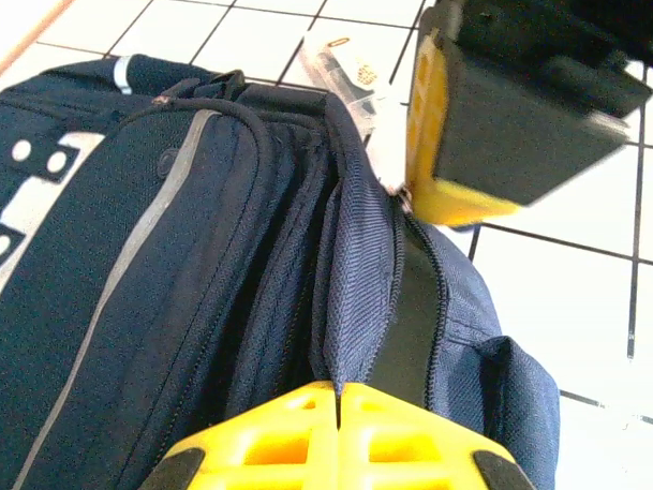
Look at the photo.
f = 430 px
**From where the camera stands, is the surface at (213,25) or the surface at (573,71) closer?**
the surface at (573,71)

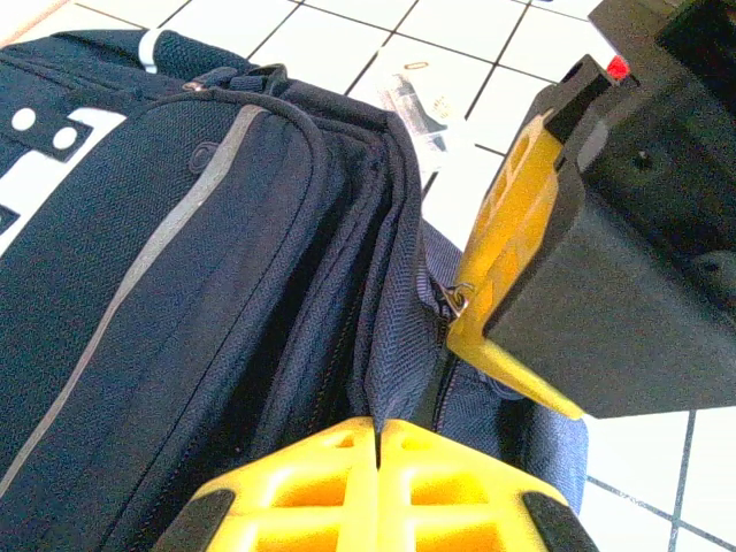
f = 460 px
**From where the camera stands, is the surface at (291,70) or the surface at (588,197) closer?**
the surface at (588,197)

